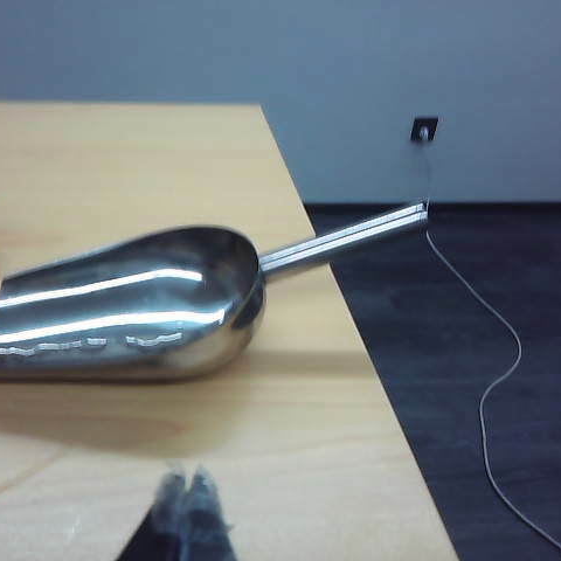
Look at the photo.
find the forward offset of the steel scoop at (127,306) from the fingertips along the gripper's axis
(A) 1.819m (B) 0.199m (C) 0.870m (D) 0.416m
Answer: B
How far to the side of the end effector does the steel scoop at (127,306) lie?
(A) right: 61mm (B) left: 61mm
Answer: B
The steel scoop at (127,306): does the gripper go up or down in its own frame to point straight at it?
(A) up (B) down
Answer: B
